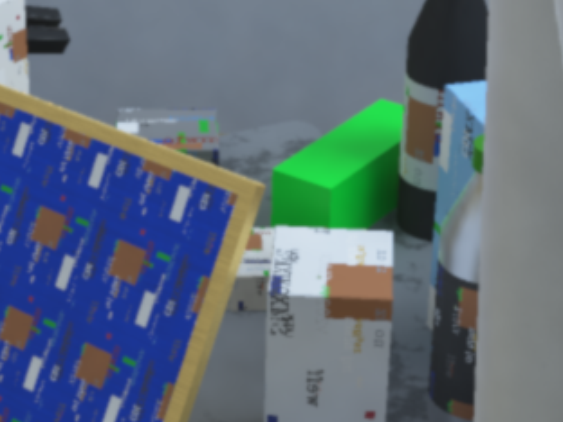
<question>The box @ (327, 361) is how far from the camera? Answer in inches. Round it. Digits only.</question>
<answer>35</answer>
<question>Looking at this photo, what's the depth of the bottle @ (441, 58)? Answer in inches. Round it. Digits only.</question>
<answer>44</answer>
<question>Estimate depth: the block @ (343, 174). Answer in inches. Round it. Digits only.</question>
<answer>45</answer>
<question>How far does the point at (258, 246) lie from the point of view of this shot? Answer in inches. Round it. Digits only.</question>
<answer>44</answer>
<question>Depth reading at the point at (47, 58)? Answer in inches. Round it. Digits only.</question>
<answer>63</answer>
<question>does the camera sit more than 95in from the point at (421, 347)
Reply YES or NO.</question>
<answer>NO</answer>
